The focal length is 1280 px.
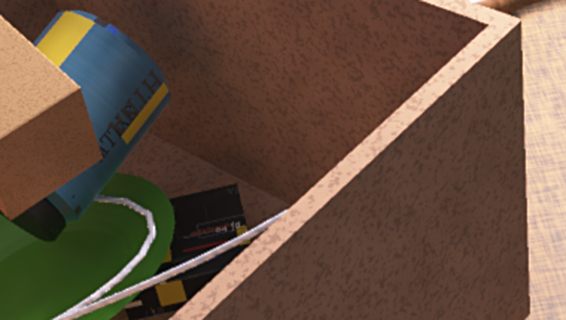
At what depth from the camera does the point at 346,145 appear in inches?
30.47

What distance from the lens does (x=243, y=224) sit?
818mm

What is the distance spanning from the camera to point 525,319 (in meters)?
0.77

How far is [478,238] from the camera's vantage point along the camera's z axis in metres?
0.68

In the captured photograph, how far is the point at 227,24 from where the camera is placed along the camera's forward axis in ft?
2.57
